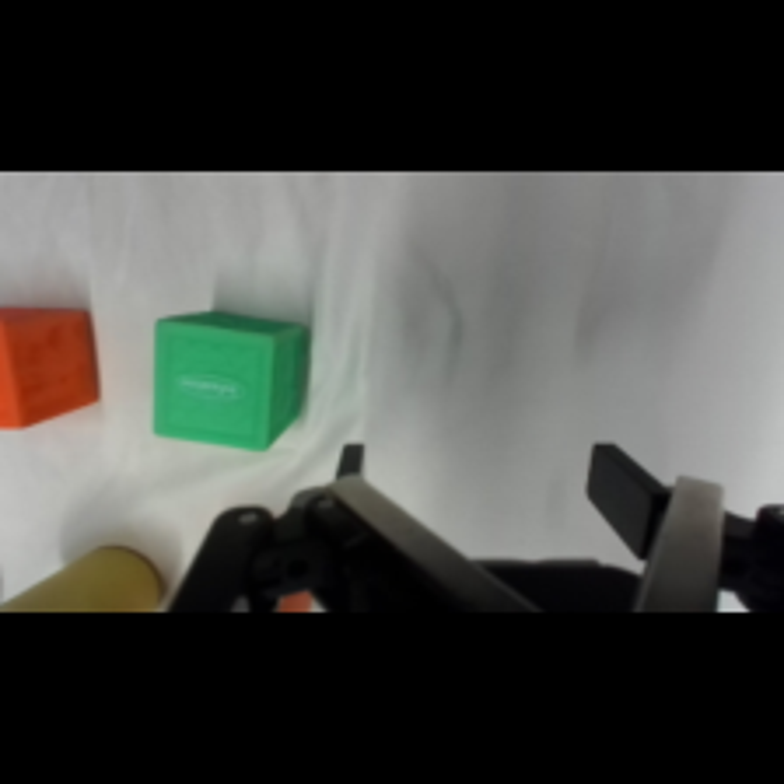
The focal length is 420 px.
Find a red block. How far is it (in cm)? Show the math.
Position in the image: (47, 365)
Edges: (49, 309), (49, 418)
Apparent span = 418 - 309 = 109 px
True span: about 5.7 cm
Depth = focal length * true span / apparent span = 420 * 5.7 / 109 = 22.0 cm
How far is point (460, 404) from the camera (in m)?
0.23
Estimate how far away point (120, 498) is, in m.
0.26
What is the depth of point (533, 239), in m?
0.21
